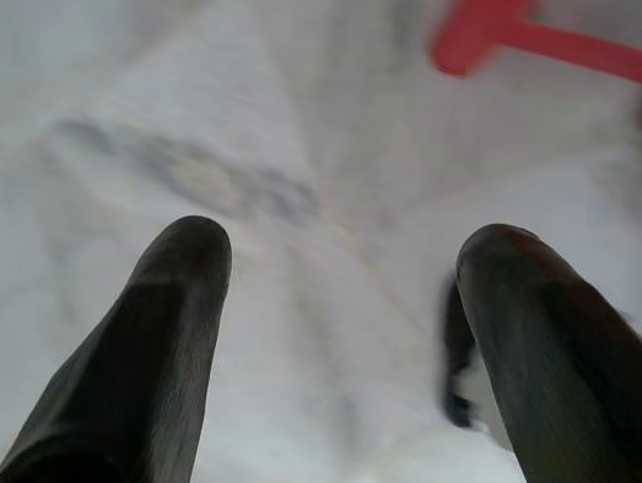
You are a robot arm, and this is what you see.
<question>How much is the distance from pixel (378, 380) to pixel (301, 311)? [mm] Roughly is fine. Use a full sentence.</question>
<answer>The vector from pixel (378, 380) to pixel (301, 311) has a length of 126mm.</answer>
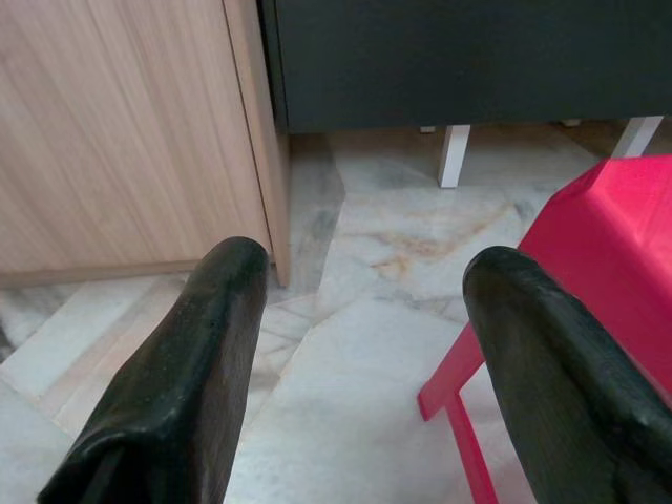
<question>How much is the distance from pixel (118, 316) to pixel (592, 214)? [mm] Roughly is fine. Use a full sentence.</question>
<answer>The vector from pixel (118, 316) to pixel (592, 214) has a length of 727mm.</answer>
